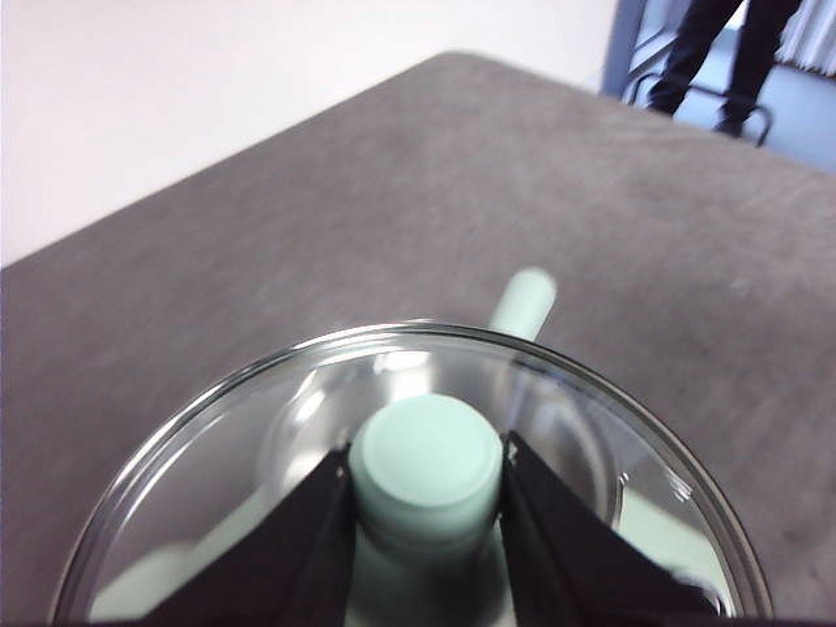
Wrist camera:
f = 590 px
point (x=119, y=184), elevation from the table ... 25 mm.
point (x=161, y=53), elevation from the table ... 128 mm.
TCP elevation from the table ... 263 mm.
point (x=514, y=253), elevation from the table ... 0 mm.
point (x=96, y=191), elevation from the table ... 29 mm.
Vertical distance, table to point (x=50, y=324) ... 0 mm.
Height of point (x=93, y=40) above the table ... 156 mm.
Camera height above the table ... 372 mm.
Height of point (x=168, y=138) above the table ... 48 mm.
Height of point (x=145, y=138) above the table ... 57 mm.
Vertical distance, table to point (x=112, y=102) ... 102 mm.
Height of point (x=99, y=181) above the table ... 36 mm.
